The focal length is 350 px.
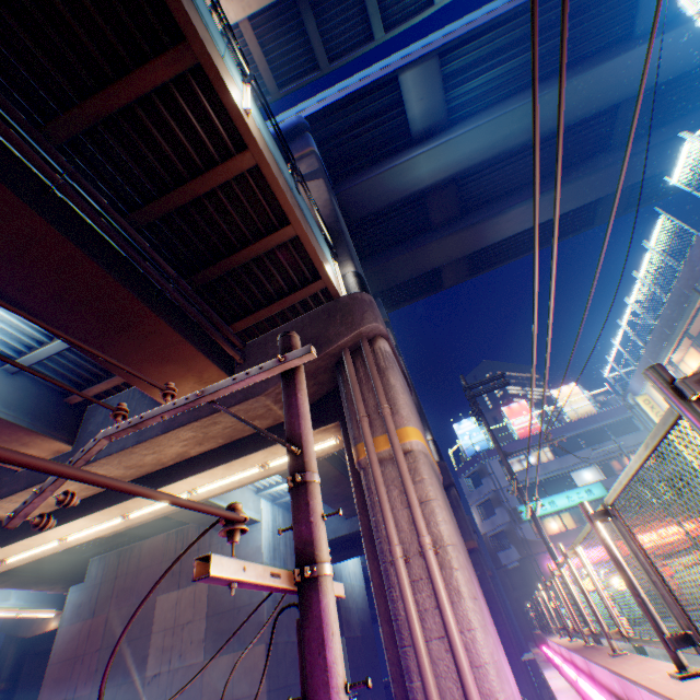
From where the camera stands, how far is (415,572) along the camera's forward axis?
6043 mm

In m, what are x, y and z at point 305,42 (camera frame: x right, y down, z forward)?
(-2.22, -15.46, 17.58)

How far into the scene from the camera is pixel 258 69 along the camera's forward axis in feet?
58.1

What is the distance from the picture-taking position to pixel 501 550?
3391 centimetres

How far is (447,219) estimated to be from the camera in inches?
1074

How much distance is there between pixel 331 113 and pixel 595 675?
2528 cm

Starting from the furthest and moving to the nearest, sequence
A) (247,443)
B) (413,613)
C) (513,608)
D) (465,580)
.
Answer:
(513,608) → (247,443) → (465,580) → (413,613)

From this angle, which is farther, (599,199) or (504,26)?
(599,199)

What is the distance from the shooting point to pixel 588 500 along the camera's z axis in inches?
1253

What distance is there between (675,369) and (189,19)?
2727 centimetres

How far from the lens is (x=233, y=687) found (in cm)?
1417

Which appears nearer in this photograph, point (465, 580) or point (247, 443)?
point (465, 580)

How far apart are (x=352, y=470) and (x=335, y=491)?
9441 mm

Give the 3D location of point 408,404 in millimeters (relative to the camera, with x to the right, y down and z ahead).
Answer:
(1370, 1268, 8195)

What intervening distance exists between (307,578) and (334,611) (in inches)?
8.5

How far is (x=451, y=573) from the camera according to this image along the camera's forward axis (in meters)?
5.85

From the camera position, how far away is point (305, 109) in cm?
2144

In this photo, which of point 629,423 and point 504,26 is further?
point 629,423

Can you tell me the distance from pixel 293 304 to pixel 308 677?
919 cm

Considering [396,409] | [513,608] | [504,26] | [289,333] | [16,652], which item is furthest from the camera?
[513,608]

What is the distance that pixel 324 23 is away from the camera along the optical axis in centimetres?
1719

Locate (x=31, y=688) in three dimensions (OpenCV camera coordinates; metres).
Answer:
(-21.07, 22.37, 23.12)

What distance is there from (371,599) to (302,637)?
70.9 metres
